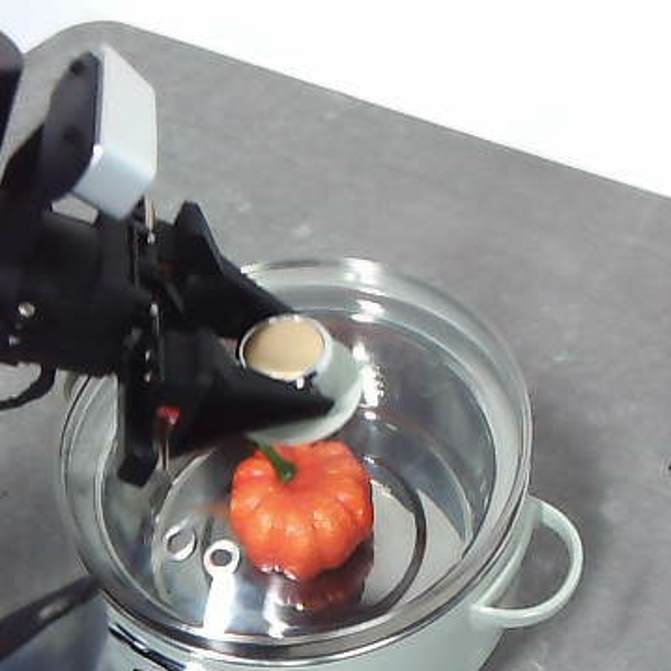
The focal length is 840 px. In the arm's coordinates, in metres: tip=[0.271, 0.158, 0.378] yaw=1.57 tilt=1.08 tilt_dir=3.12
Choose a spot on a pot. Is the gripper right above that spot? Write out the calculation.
Pot: pixel (266, 662)
Going straight down, the gripper lands: below the picture
Offset right in the picture ≈ -0.049 m
Offset up in the picture ≈ 0.095 m
Picture right, in the arm's axes = (cos(yaw), sin(yaw)) = (cos(1.57), sin(1.57)) = (0.001, 1.000)
Picture up, in the arm's axes = (-sin(yaw), cos(yaw)) = (-1.000, 0.001)
Move = offset right × picture right + offset up × picture up = -0.049 × (0.001, 1.000) + 0.095 × (-1.000, 0.001) = (-0.095, -0.049) m
Goal = tip + move = (0.271, 0.158) + (-0.095, -0.049) = (0.176, 0.109) m
Length of the move = √((-0.095)² + (-0.049)²) = 0.107 m
Lined up (within 0.02 m)? 0.107 ≥ 0.02, so no
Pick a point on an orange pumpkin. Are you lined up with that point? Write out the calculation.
Orange pumpkin: pixel (299, 496)
Going straight down, the gripper lands: below the picture
Offset right in the picture ≈ -0.045 m
Offset up in the picture ≈ 0.202 m
Picture right, in the arm's axes = (cos(yaw), sin(yaw)) = (cos(1.57), sin(1.57)) = (0.001, 1.000)
Picture up, in the arm's axes = (-sin(yaw), cos(yaw)) = (-1.000, 0.001)
Move = offset right × picture right + offset up × picture up = -0.045 × (0.001, 1.000) + 0.202 × (-1.000, 0.001) = (-0.202, -0.045) m
Goal = tip + move = (0.271, 0.158) + (-0.202, -0.045) = (0.069, 0.113) m
Length of the move = √((-0.202)² + (-0.045)²) = 0.207 m
Lined up (within 0.02 m)? 0.207 ≥ 0.02, so no
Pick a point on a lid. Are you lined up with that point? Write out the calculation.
Lid: pixel (436, 430)
Going straight down, the gripper lands: below the picture
Offset right in the picture ≈ 0.032 m
Offset up in the picture ≈ 0.272 m
Picture right, in the arm's axes = (cos(yaw), sin(yaw)) = (cos(1.57), sin(1.57)) = (0.001, 1.000)
Picture up, in the arm's axes = (-sin(yaw), cos(yaw)) = (-1.000, 0.001)
Move = offset right × picture right + offset up × picture up = 0.032 × (0.001, 1.000) + 0.272 × (-1.000, 0.001) = (-0.272, 0.032) m
Goal = tip + move = (0.271, 0.158) + (-0.272, 0.032) = (-0.001, 0.190) m
Length of the move = √((-0.272)² + 0.032²) = 0.274 m
Lined up (within 0.02 m)? 0.274 ≥ 0.02, so no
